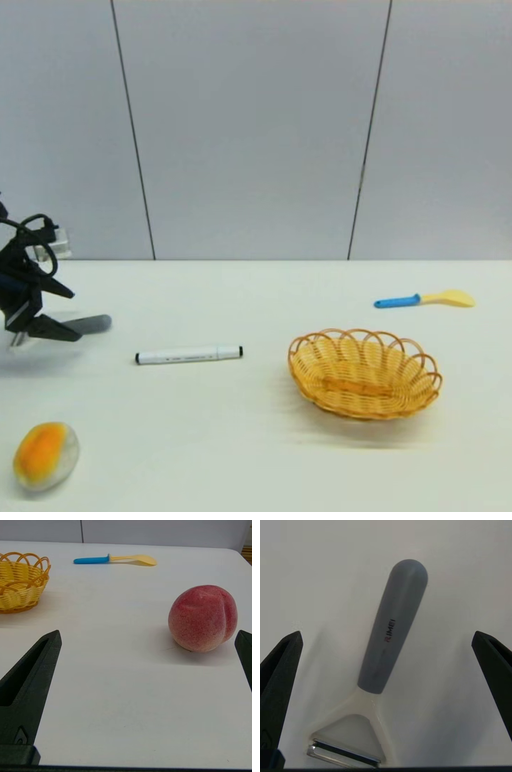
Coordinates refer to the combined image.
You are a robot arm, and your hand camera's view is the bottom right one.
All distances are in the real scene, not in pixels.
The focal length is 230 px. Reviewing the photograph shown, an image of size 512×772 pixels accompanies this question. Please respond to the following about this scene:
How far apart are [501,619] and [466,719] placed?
0.072 meters

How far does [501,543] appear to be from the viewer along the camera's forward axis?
0.499ft

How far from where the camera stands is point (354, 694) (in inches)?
6.19

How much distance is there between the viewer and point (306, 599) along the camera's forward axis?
154mm

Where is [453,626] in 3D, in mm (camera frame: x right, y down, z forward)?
(45, -13, 155)

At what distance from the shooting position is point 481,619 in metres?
0.154

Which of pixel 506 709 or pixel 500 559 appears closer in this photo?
pixel 506 709

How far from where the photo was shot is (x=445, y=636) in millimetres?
155

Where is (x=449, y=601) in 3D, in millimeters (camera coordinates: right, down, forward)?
(42, -30, 154)

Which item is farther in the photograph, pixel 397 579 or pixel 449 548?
pixel 449 548

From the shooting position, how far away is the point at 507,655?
102 mm

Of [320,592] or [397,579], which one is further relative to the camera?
[320,592]

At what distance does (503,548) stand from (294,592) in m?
0.143

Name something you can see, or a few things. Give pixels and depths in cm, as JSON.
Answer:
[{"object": "whole peeler", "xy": [387, 649], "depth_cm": 13.5}]

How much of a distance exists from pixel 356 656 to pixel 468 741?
0.320 ft

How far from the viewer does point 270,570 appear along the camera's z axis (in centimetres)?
15.3

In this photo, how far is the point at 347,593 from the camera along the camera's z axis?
15.4 centimetres
